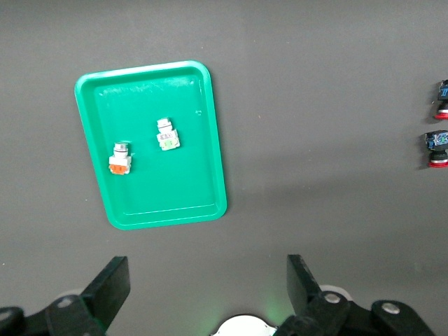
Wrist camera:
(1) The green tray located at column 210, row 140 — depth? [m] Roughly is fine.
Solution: 0.55 m
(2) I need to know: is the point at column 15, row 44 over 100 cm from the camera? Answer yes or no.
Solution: no
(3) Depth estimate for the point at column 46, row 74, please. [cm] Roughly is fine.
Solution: 53 cm
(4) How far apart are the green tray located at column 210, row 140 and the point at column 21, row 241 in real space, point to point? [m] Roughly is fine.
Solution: 0.51 m
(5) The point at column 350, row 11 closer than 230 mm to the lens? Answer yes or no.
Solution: no
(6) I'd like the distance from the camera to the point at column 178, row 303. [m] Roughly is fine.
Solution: 0.69 m
